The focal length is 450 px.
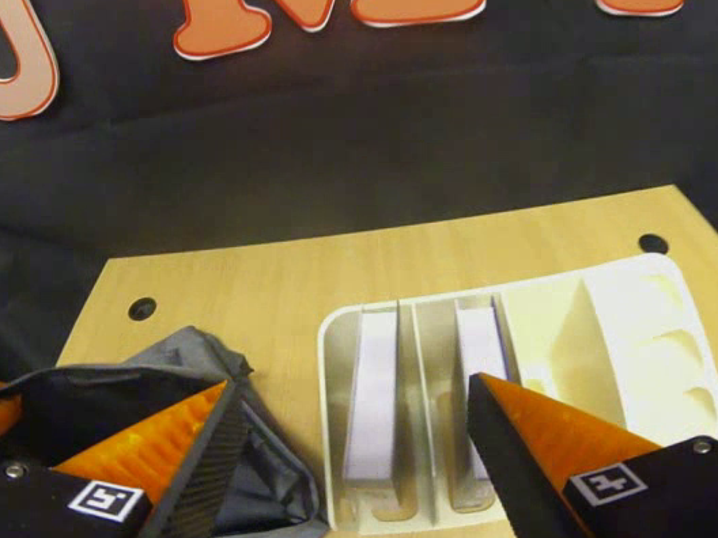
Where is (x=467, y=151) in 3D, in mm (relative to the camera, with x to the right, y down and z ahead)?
(165, -196, 618)

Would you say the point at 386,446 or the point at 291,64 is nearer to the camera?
the point at 386,446

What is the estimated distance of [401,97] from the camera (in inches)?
21.38

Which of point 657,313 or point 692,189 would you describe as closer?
point 657,313

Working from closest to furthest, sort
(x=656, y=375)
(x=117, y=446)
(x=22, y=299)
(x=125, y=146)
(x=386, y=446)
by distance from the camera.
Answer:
(x=117, y=446) → (x=386, y=446) → (x=656, y=375) → (x=125, y=146) → (x=22, y=299)

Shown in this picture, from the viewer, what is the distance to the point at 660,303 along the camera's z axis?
34.5 cm

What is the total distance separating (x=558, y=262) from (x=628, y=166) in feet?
0.833

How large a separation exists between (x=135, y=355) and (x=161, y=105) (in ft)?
1.477

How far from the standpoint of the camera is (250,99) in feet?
1.755

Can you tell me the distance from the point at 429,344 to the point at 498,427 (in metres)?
0.315

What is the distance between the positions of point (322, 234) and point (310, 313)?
18.3cm

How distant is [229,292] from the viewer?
0.716 m

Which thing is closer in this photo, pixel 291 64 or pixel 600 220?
pixel 291 64

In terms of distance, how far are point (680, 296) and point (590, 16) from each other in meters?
0.423

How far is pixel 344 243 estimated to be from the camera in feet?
2.492

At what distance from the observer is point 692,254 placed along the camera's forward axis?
57.4 cm

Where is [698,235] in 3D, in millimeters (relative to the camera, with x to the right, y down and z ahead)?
(605, -35, 597)

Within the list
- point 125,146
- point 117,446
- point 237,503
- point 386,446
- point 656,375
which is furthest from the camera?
point 125,146

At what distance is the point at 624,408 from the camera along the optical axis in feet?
1.011

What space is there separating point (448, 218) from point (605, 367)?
0.451 meters

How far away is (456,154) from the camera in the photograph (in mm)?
623

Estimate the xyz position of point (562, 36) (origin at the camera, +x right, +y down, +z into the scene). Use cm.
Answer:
(28.2, -34.0, 45.7)

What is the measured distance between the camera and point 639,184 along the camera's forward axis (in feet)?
2.249
